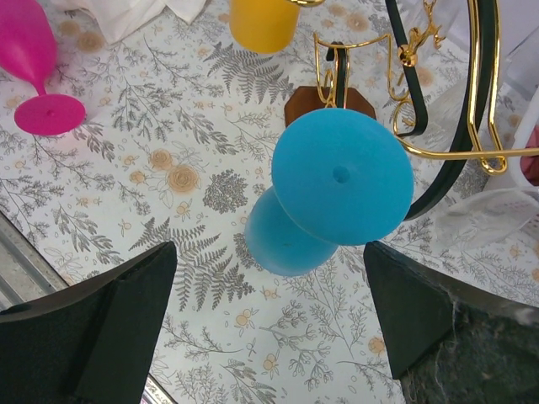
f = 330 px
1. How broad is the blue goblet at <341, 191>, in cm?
6.8 cm
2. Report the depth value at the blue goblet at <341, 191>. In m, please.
0.169 m
